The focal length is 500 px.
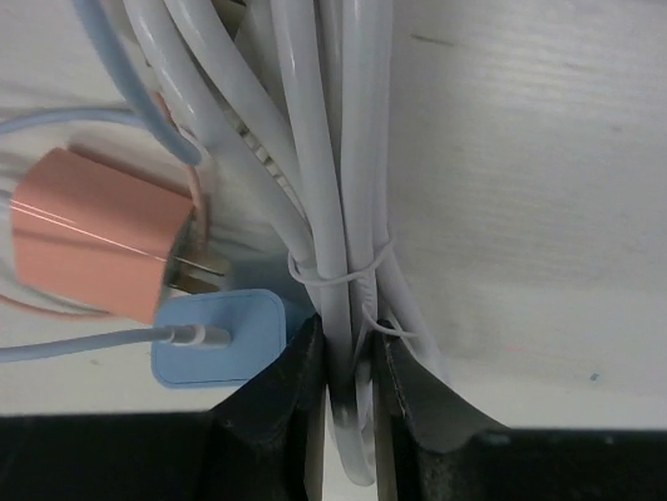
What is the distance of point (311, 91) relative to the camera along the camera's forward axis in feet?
0.346

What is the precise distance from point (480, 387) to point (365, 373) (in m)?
0.078

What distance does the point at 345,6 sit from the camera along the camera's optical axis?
97mm

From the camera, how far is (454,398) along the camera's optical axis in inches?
3.37

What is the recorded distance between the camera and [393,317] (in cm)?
14.0

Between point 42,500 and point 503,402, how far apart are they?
19.8 centimetres

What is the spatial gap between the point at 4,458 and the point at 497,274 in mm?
145

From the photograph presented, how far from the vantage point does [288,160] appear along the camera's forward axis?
0.117m

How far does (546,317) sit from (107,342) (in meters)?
0.170

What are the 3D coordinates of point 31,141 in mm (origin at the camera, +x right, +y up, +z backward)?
(-89, 32, -149)

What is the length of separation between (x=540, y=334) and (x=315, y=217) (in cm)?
10.3

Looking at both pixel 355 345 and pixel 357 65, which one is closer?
pixel 357 65

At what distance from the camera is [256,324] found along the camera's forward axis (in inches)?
5.87

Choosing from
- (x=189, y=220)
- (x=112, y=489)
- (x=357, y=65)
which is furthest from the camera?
(x=189, y=220)

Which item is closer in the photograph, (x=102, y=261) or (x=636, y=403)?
(x=102, y=261)

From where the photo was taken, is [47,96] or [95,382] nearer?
[47,96]

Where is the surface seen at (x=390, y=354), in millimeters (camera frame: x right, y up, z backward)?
(13, -23, -110)

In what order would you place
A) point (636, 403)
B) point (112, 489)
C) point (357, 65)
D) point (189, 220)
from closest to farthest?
point (112, 489) → point (357, 65) → point (189, 220) → point (636, 403)

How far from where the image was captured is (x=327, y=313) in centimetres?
12.8

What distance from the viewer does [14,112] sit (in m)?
0.144

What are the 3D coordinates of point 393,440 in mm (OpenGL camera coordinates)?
(8, -26, -67)

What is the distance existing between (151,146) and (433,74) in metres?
0.081

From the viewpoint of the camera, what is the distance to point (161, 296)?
0.152 m
